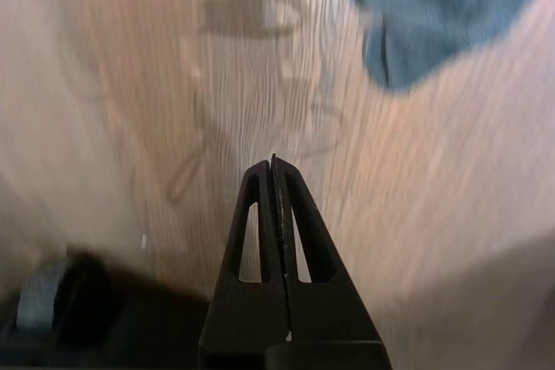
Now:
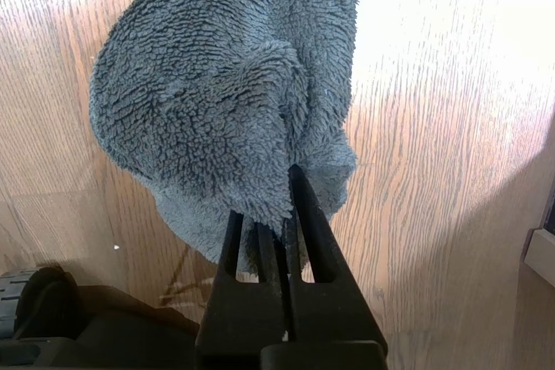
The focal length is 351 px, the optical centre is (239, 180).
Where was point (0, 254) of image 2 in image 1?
[31, 235]
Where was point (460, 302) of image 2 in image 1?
[477, 314]
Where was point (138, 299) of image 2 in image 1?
[164, 283]
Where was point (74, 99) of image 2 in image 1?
[99, 107]
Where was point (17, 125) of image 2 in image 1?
[38, 127]
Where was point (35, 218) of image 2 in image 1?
[63, 211]
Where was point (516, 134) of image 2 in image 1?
out of view
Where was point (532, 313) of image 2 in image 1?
[547, 329]
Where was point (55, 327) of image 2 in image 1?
[88, 316]
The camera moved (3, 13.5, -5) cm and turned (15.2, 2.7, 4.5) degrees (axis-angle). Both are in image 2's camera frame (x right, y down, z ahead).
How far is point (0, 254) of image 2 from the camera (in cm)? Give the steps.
Match in image 1: (31, 235)
Lens distortion: small
Without the rotation = (31, 235) rotated by (-15.2, -2.7, -4.5) degrees = (-3, 360)
Shift in y = 360 - 254 = 106 px
Pixels from centre = 360 - 180 = 180 px
Depth = (focal length * move down - pixels from centre * move ahead) / shift = (351 * 13.5 - 180 * (-5)) / 106 = (4738.5 - (-900)) / 106 = 5638.5 / 106 = 53.2 cm
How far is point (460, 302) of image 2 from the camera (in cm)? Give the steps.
Match in image 1: (477, 314)
Lens distortion: too large to triangulate
Estimated depth ≈ 56.1 cm
